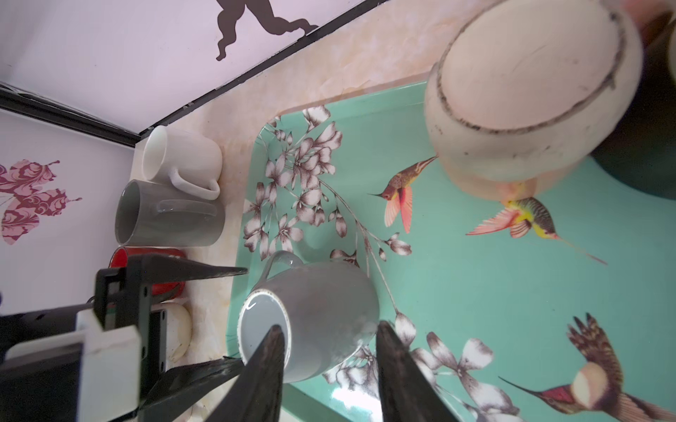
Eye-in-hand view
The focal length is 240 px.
(1) How far should you strafe to line up with the tray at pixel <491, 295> in cm? Reply in plain English.
Solution: About 12.1 centimetres to the right, I think.
(2) Sideways distance, fingertips to the dark grey mug at pixel <160, 217> in cm? Reply in plain English.
Solution: About 21.7 centimetres to the left.
(3) how far in front of the tool tip is the dark grey mug at pixel <160, 217>, along the approach
In cm, please. Reply in plain English.
Solution: Approximately 19.8 centimetres.
(4) How far away along the pointing direction is the tray from the gripper fingertips in cm? Reply in plain English.
Solution: 6.9 centimetres.
